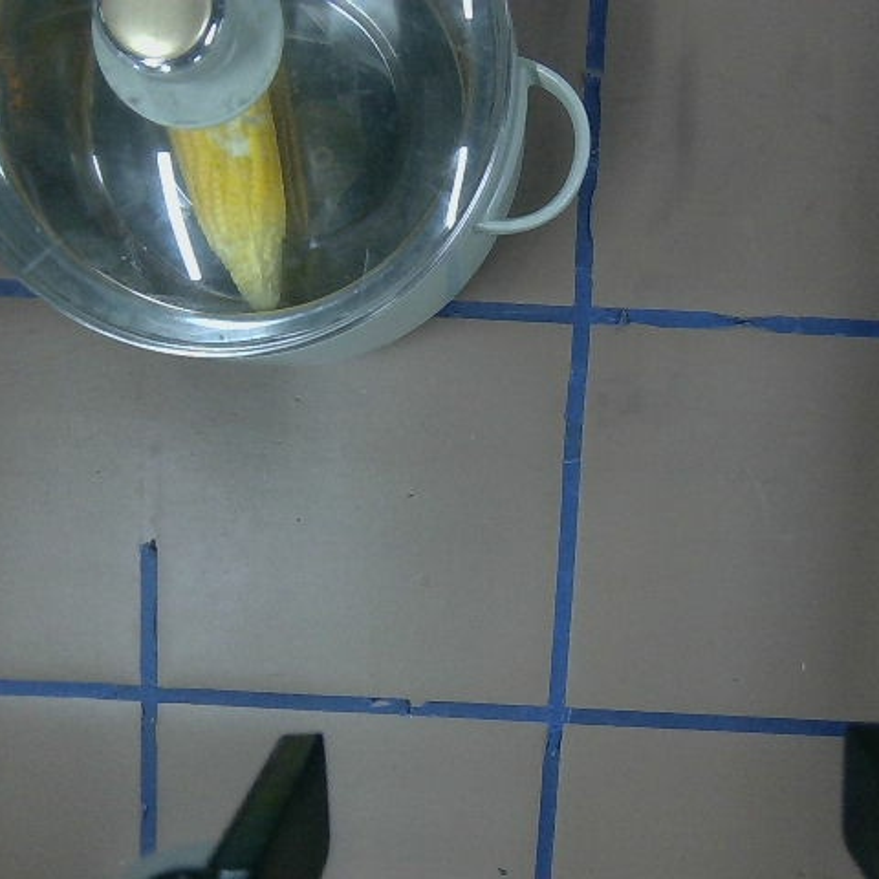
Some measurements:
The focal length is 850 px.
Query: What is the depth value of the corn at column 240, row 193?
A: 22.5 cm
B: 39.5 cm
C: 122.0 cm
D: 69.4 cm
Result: B: 39.5 cm
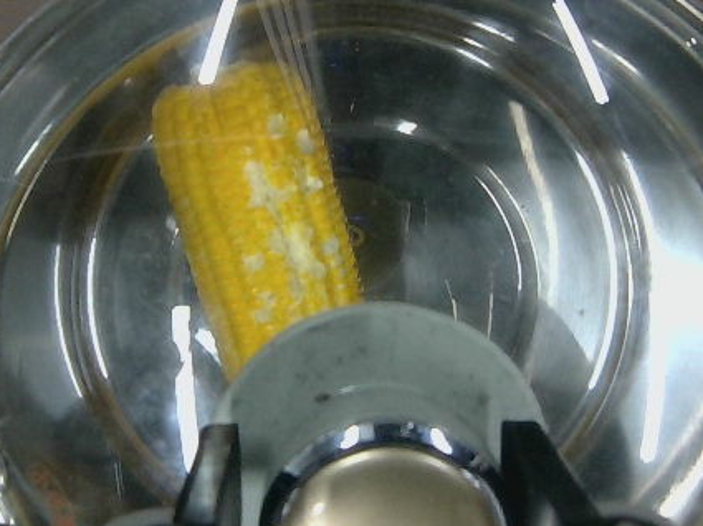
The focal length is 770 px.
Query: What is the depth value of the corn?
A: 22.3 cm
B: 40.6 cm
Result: A: 22.3 cm
